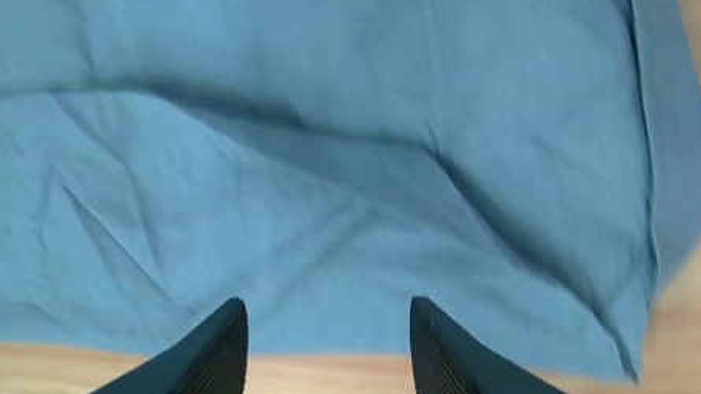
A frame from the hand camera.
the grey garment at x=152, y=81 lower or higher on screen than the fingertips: higher
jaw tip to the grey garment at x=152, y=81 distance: 236 millimetres
